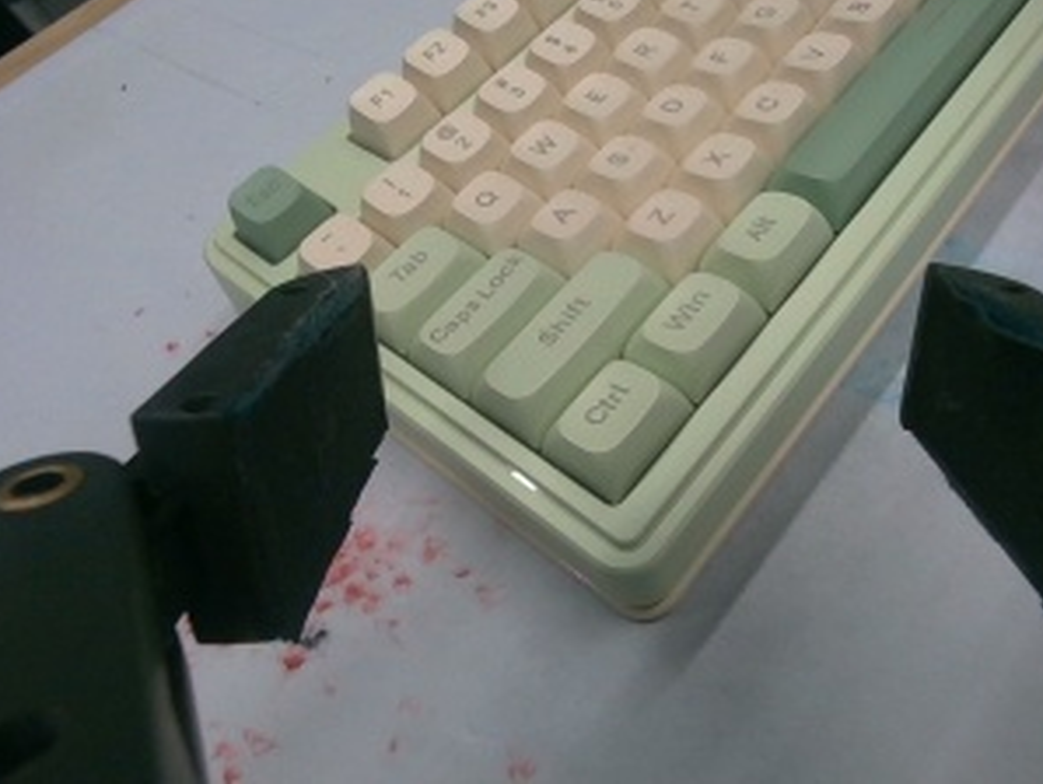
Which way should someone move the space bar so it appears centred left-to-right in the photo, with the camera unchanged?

left

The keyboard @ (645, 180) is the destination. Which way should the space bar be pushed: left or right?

left

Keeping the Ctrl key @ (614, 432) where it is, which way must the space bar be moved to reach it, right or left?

left

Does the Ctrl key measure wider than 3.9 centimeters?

no

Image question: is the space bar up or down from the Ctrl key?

up

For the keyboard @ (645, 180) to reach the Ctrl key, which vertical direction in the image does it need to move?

down

